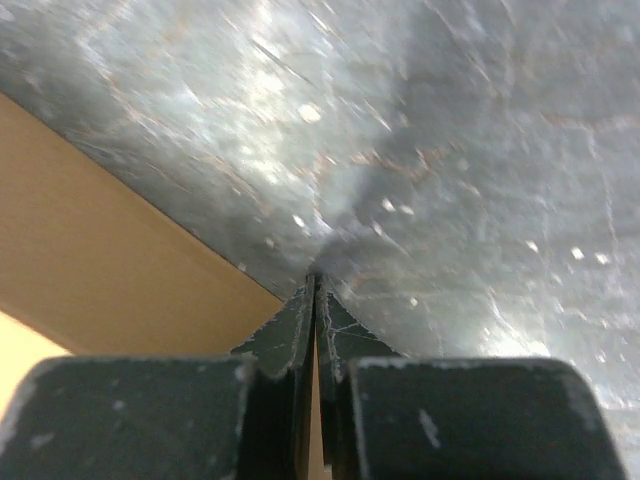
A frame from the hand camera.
Question: Which is closer to where the photo was taken from, the surface at (277, 152) or the surface at (421, 290)?
Answer: The surface at (277, 152).

Question: what's the real distance the surface at (151, 111) to the surface at (56, 193)
Answer: About 0.040 m.

Question: In this image, is the surface at (56, 193) over 0.06 m away from the camera? Return a boolean.
Answer: True

Question: How far off is the surface at (371, 187) from whoever took this picture?
Answer: About 0.122 m.

Question: Depth reading at the surface at (151, 111)?
Answer: About 0.122 m.

Question: How far is the surface at (493, 272) from me, looking through this camera?
Answer: About 0.132 m.

Question: Work out how far the surface at (597, 219) is from the camera's viewpoint.
Answer: About 0.114 m.

